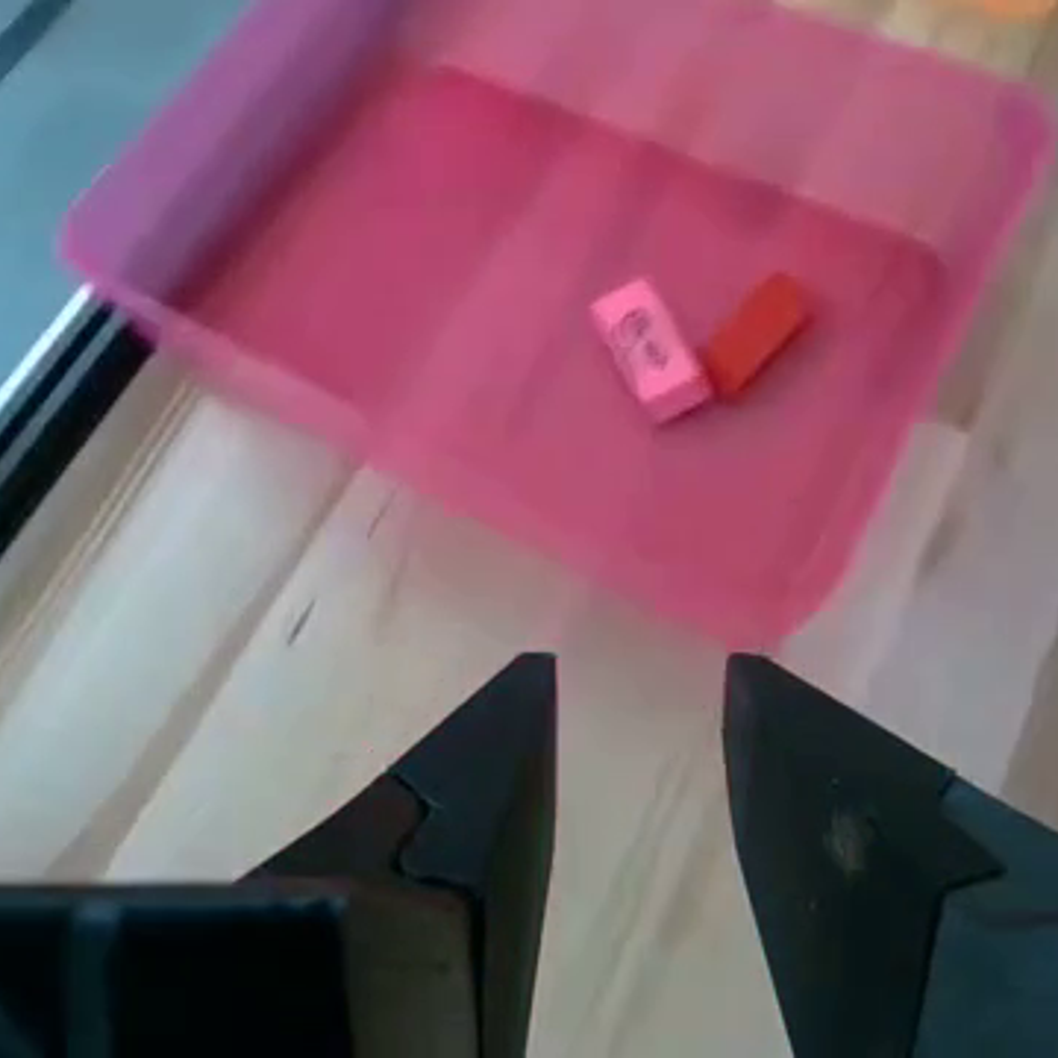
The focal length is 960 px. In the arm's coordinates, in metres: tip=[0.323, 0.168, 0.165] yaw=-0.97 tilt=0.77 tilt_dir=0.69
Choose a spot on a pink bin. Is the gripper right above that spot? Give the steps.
Pink bin: pixel (504, 295)
Going straight down, the gripper lands at: (663, 858)
Error right in the picture: about -0.049 m
Error up in the picture: about 0.195 m
Picture right, in the arm's axes = (cos(yaw), sin(yaw)) = (cos(-0.97), sin(-0.97)) = (0.565, -0.825)
Picture up, in the arm's axes = (-sin(yaw), cos(yaw)) = (0.825, 0.565)
Move = error right * picture right + error up * picture up = -0.049 * (0.565, -0.825) + 0.195 * (0.825, 0.565) = (0.133, 0.151) m
Target = tip + move = (0.323, 0.168) + (0.133, 0.151) = (0.456, 0.319) m
Length of the move = sqrt(0.133^2 + 0.151^2) = 0.201 m
Lined up (within 0.02 m)? 0.201 >= 0.02, so no
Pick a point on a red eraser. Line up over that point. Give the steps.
Red eraser: pixel (756, 327)
Going straight down, the gripper lands at: (663, 858)
Error right in the picture: about 0.039 m
Error up in the picture: about 0.171 m
Picture right, in the arm's axes = (cos(yaw), sin(yaw)) = (cos(-0.97), sin(-0.97)) = (0.565, -0.825)
Picture up, in the arm's axes = (-sin(yaw), cos(yaw)) = (0.825, 0.565)
Move = error right * picture right + error up * picture up = 0.039 * (0.565, -0.825) + 0.171 * (0.825, 0.565) = (0.163, 0.064) m
Target = tip + move = (0.323, 0.168) + (0.163, 0.064) = (0.486, 0.232) m
Length of the move = sqrt(0.163^2 + 0.064^2) = 0.175 m
Lined up before moving (within 0.02 m)? 0.175 >= 0.02, so no
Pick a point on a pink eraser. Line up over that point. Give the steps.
Pink eraser: pixel (642, 345)
Going straight down, the gripper lands at: (663, 858)
Error right in the picture: about 0.000 m
Error up in the picture: about 0.165 m
Picture right, in the arm's axes = (cos(yaw), sin(yaw)) = (cos(-0.97), sin(-0.97)) = (0.565, -0.825)
Picture up, in the arm's axes = (-sin(yaw), cos(yaw)) = (0.825, 0.565)
Move = error right * picture right + error up * picture up = 0.000 * (0.565, -0.825) + 0.165 * (0.825, 0.565) = (0.136, 0.093) m
Target = tip + move = (0.323, 0.168) + (0.136, 0.093) = (0.459, 0.261) m
Length of the move = sqrt(0.136^2 + 0.093^2) = 0.165 m
Lined up before moving (within 0.02 m)? 0.165 >= 0.02, so no
